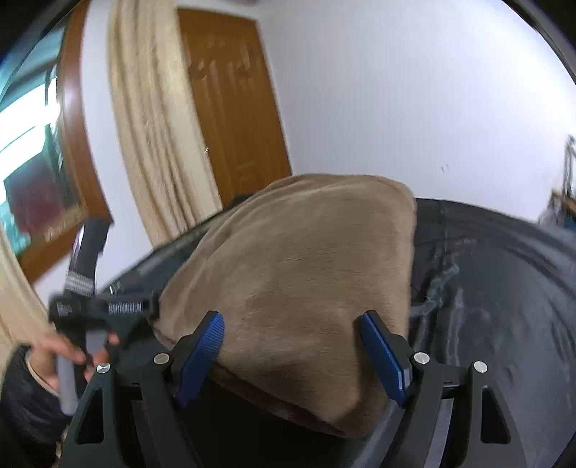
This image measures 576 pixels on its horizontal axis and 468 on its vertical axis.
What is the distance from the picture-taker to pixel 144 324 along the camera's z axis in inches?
10.65

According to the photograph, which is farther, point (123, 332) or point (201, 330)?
point (123, 332)

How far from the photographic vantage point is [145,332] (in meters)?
0.258

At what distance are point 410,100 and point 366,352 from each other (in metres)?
1.523

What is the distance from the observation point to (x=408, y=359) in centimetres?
6.8

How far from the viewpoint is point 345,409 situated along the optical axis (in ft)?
0.276

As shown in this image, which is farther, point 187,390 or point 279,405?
point 279,405

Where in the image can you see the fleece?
(306, 259)

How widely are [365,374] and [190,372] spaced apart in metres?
0.079

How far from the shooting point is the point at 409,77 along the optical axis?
911 millimetres

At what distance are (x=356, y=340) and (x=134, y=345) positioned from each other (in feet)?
0.990

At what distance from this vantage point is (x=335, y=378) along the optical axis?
0.299 feet

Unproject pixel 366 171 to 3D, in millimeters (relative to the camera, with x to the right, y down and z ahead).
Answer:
(563, -582, 1507)

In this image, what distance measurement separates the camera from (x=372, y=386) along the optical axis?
8.7 cm

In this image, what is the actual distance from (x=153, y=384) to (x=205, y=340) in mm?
38

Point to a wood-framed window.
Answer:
(39,151)

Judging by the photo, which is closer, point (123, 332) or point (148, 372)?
point (148, 372)

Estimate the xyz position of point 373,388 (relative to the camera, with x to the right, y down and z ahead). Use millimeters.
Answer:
(40, 67, 87)

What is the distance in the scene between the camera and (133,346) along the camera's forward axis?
0.762 ft
